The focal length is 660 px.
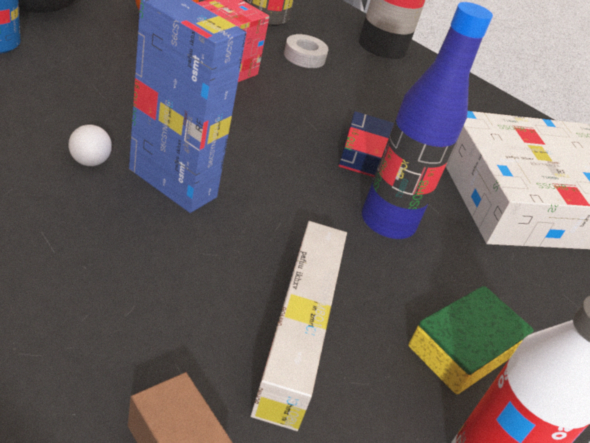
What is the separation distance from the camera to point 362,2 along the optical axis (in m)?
1.929

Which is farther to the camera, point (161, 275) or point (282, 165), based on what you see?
point (282, 165)

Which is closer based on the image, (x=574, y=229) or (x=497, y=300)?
(x=497, y=300)

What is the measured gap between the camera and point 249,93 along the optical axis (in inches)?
32.18

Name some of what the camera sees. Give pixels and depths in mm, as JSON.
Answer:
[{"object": "box", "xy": [301, 329], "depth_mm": 492}, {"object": "sponge", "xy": [469, 338], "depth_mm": 540}, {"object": "ball", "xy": [90, 145], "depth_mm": 622}]

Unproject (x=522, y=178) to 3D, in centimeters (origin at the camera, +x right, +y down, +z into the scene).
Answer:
(23.9, -4.5, 69.3)

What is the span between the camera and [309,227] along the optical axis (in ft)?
1.909

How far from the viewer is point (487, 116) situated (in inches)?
30.70

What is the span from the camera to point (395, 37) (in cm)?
95.5

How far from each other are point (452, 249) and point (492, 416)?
262mm

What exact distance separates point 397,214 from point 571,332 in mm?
275

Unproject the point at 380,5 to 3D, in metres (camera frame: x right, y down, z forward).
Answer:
(0.121, -0.306, 0.936)

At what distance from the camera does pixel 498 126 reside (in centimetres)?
76.7

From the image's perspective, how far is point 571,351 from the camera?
386mm

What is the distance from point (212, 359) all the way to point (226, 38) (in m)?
0.252

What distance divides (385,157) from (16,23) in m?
0.453

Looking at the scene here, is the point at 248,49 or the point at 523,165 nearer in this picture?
the point at 523,165

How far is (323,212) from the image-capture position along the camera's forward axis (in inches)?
26.55
